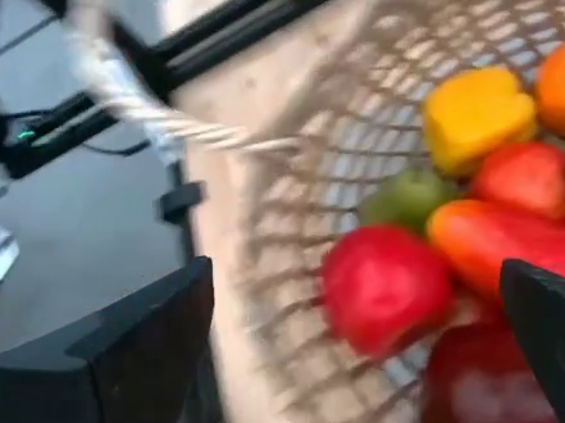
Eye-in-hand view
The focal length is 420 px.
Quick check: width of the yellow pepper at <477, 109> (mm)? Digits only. 78
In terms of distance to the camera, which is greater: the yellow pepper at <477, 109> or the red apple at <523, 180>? yellow pepper
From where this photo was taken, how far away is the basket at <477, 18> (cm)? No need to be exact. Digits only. 29
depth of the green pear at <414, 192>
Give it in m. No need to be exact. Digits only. 0.27
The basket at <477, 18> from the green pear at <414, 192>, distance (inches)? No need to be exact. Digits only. 5
